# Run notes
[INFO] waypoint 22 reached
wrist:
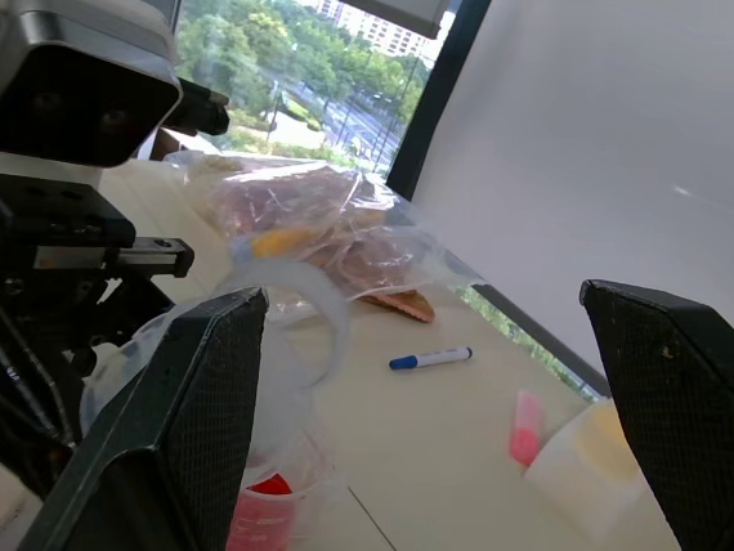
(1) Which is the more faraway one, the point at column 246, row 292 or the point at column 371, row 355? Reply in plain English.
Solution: The point at column 371, row 355, I'd say.
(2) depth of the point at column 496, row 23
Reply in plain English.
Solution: Somewhere near 89.6 cm.
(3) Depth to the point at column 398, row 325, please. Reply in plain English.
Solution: It's 61.0 cm away.
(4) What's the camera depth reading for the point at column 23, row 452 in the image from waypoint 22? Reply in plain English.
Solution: Its depth is about 9.8 cm.
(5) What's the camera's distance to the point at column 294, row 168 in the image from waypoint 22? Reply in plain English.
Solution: 68.3 cm, roughly.
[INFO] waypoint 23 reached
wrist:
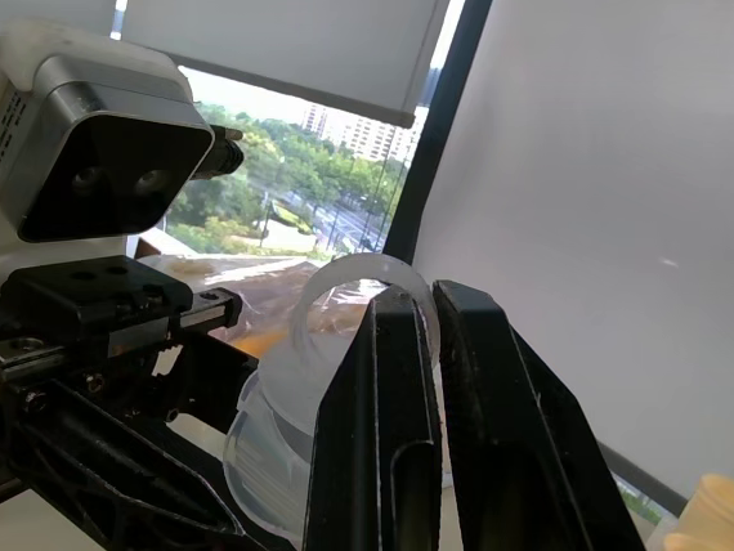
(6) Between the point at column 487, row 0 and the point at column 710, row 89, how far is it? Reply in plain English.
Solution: It comes to 38.8 cm.
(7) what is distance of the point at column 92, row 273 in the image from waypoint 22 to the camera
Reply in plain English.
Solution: Maybe 15.2 cm.
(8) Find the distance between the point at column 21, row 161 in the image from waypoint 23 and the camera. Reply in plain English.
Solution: It's 10.4 cm away.
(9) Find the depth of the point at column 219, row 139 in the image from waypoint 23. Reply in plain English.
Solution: Close to 16.0 cm.
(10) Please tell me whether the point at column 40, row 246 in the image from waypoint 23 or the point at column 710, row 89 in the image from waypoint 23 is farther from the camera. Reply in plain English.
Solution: It's the point at column 710, row 89 in the image from waypoint 23.
